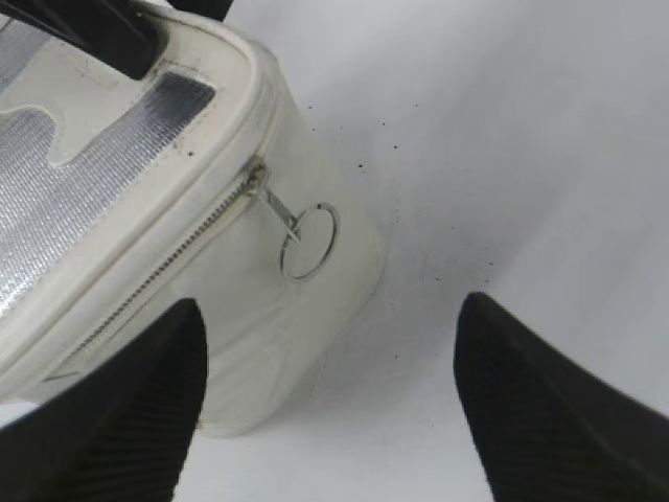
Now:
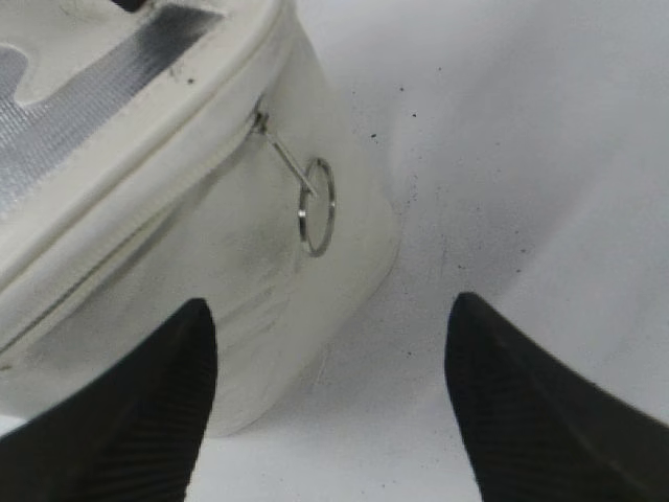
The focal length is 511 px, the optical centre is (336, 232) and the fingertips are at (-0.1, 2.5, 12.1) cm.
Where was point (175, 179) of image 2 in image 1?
[180, 234]
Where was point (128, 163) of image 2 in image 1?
[144, 223]
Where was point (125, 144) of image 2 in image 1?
[143, 207]
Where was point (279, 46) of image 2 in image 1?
[261, 120]
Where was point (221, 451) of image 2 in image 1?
[233, 448]
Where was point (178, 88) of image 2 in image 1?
[180, 159]
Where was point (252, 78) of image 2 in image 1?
[239, 150]
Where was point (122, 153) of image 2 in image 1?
[141, 214]
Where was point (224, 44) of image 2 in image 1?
[216, 121]
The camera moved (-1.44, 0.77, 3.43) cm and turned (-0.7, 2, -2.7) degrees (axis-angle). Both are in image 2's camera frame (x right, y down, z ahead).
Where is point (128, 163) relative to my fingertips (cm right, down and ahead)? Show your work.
Match in image 1: (144, 223)
Lens distortion: small
Corrected for the turn = (144, 223) rotated by (0.7, -2, 2.7) degrees = (124, 207)
Shift in y = 207 - 163 = 44 px
Pixels from centre = 207 - 232 = -25 px
Depth = (focal length · move down - pixels from centre · move ahead) / shift = (511 · 0.77 - (-25) · 3.43) / 44 = (393.47 - (-85.75)) / 44 = 479.22 / 44 = 10.9 cm
Right of the camera = (x - centre x) · depth / focal length = (128 - 336) · 10.9 / 511 = -4.4 cm
Down from the camera = (y - centre y) · depth / focal length = (163 - 232) · 10.9 / 511 = -1.5 cm
From the fingertips = (right, down, depth) - fingertips = (-4.4, -1.5, 10.9) - (-0.1, 2.5, 12.1) = (-4.3, -4.0, -1.2) cm
Between the fingers? no
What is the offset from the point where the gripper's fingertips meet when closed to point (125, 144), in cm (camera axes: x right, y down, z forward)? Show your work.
Match in image 1: (143, 207)
Lens distortion: small
Corrected for the turn = (143, 207) rotated by (0.7, -2, 2.7) degrees = (124, 191)
Shift in y = 191 - 144 = 47 px
Pixels from centre = 191 - 232 = -41 px
Depth = (focal length · move down - pixels from centre · move ahead) / shift = (511 · 0.77 - (-41) · 3.43) / 47 = (393.47 - (-140.63)) / 47 = 534.1 / 47 = 11.4 cm
Right of the camera = (x - centre x) · depth / focal length = (125 - 336) · 11.4 / 511 = -4.7 cm
Down from the camera = (y - centre y) · depth / focal length = (144 - 232) · 11.4 / 511 = -2.0 cm
From the fingertips = (right, down, depth) - fingertips = (-4.7, -2.0, 11.4) - (-0.1, 2.5, 12.1) = (-4.6, -4.5, -0.7) cm
Between the fingers? no
